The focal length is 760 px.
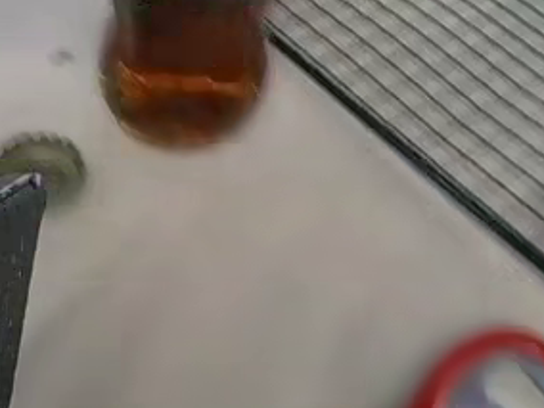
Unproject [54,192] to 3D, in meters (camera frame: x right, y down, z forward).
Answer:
(-0.065, -0.003, 0.224)

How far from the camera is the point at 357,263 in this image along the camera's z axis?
0.23m

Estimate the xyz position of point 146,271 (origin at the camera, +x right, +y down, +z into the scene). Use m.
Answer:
(-0.035, 0.018, 0.212)

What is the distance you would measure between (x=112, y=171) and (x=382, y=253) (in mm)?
86

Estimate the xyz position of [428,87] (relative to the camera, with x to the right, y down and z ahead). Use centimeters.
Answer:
(5.7, -4.3, 27.9)

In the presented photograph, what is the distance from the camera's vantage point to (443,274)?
0.746 feet

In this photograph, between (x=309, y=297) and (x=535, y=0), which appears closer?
(x=309, y=297)

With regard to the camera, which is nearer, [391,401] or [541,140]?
[391,401]

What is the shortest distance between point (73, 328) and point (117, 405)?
2.4cm

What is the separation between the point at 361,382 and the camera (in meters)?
0.20

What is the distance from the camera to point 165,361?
0.643 ft

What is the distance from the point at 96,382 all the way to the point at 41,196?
0.10m

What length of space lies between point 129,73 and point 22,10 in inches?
2.80

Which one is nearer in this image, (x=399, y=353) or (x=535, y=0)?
(x=399, y=353)

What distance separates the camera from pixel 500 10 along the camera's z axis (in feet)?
1.03

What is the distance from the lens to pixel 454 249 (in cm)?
23.4

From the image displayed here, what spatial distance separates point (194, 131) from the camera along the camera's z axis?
24.4cm

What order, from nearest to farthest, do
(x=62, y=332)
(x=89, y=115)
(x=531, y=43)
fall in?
(x=62, y=332)
(x=89, y=115)
(x=531, y=43)

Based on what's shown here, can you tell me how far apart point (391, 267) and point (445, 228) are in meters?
0.03

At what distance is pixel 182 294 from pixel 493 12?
7.41 inches

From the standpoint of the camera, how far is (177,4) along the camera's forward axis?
0.679 ft

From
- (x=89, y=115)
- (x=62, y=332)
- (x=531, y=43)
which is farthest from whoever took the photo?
(x=531, y=43)

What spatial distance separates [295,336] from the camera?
0.21 metres
